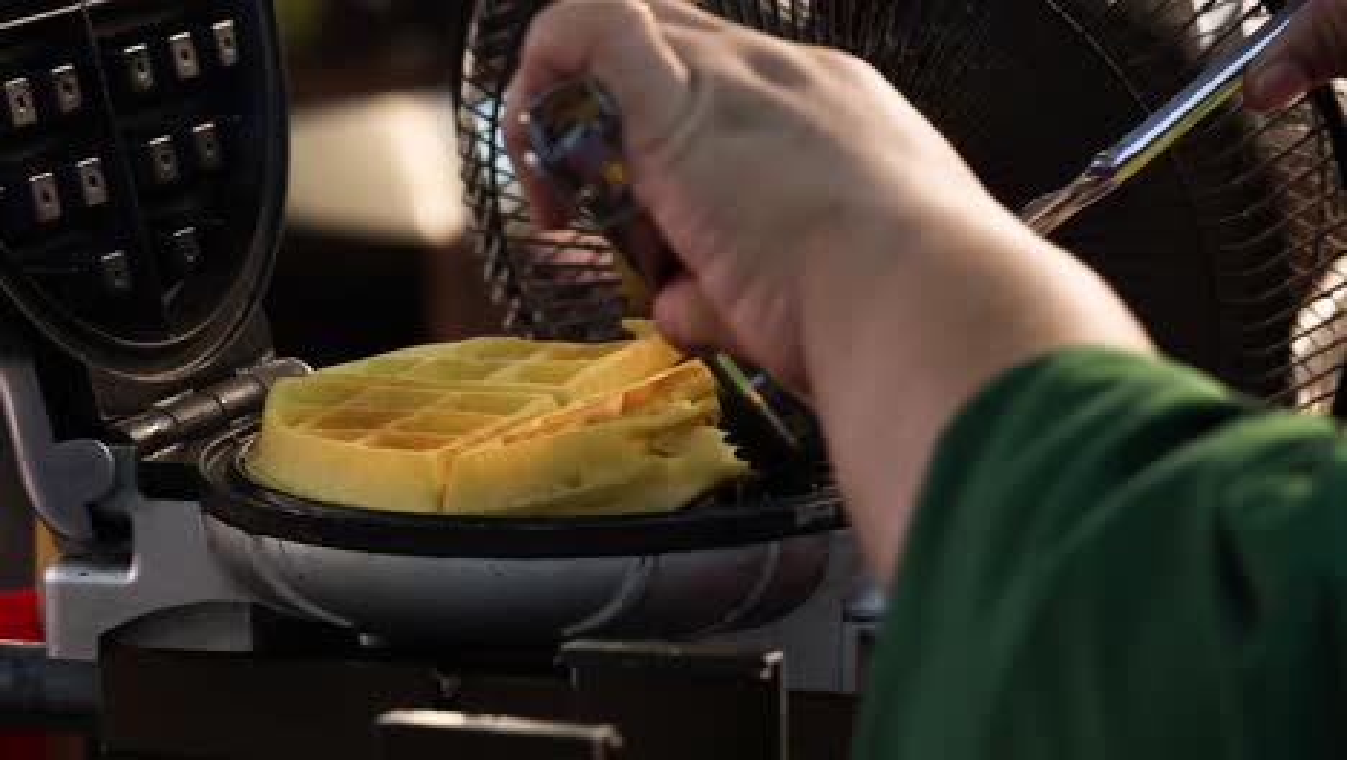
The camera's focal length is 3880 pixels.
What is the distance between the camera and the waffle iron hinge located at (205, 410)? 4.5 ft
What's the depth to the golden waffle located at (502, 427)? 4.2 ft
